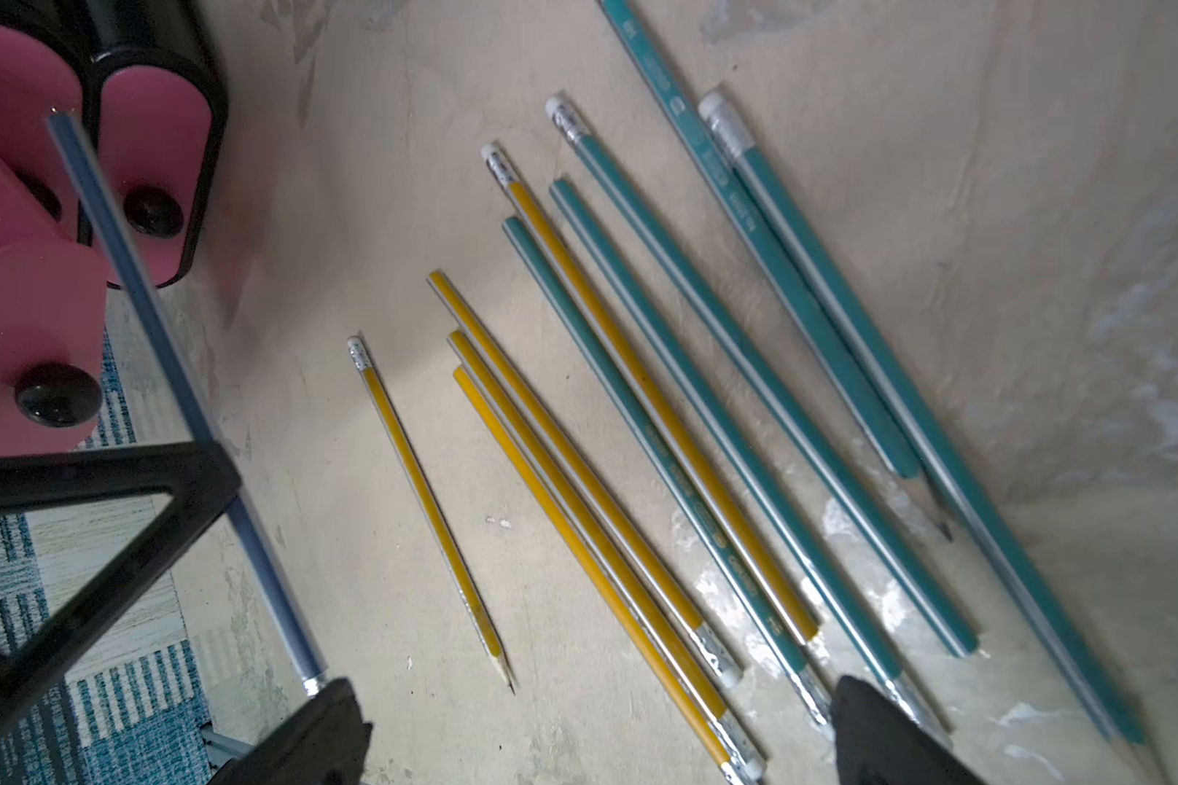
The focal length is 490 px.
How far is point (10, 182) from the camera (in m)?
0.211
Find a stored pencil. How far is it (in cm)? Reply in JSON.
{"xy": [606, 508], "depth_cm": 17.4}
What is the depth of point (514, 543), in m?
0.214
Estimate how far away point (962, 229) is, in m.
0.109
